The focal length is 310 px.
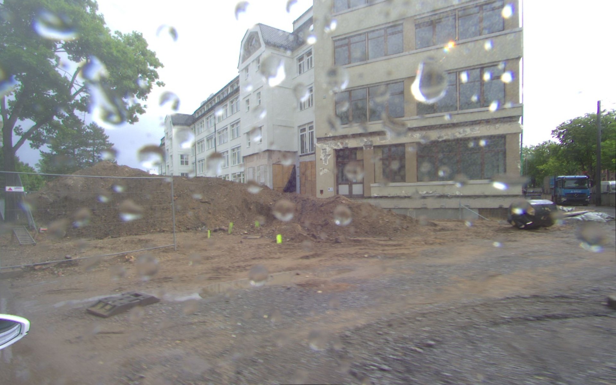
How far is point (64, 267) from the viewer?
662cm

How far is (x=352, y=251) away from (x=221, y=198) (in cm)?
823

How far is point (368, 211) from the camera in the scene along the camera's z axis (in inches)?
490

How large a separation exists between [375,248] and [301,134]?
28226mm

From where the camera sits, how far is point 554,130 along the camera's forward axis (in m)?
47.1

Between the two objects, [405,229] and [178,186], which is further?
[178,186]

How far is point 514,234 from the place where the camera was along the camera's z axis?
11.1 meters

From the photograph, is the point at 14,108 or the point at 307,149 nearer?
the point at 14,108

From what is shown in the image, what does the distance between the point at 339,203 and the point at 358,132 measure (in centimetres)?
1103

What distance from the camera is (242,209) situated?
46.3 feet

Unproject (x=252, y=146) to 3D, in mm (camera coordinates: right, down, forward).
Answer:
(-6685, -5994, 37842)

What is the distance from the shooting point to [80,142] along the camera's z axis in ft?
204

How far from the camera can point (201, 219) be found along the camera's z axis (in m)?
12.9

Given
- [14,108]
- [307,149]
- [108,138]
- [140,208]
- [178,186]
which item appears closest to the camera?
[140,208]

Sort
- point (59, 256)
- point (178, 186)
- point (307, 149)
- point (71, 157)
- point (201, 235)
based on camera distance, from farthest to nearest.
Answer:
1. point (71, 157)
2. point (307, 149)
3. point (178, 186)
4. point (201, 235)
5. point (59, 256)

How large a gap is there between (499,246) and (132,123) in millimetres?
13786

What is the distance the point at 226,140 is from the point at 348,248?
50087 mm

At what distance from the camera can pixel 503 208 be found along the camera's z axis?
1902 cm

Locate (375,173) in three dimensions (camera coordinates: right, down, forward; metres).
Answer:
(4.79, -1.73, 22.60)

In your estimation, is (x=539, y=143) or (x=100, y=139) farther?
(x=539, y=143)

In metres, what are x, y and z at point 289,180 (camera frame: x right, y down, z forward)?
(-2.11, -2.01, 36.06)

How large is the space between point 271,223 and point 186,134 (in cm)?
6662

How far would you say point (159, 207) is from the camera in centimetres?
1310
